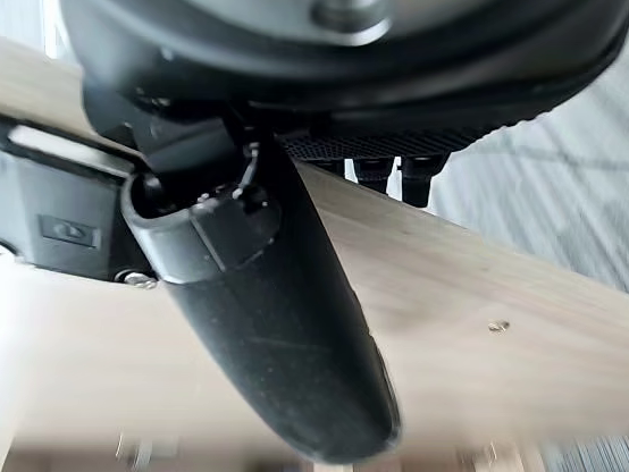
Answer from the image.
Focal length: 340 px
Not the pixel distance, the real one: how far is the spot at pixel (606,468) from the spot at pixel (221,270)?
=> 801 millimetres
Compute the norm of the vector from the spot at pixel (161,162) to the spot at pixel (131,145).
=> 10 millimetres
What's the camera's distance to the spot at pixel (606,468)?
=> 542 millimetres
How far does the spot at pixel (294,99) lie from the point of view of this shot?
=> 63 millimetres
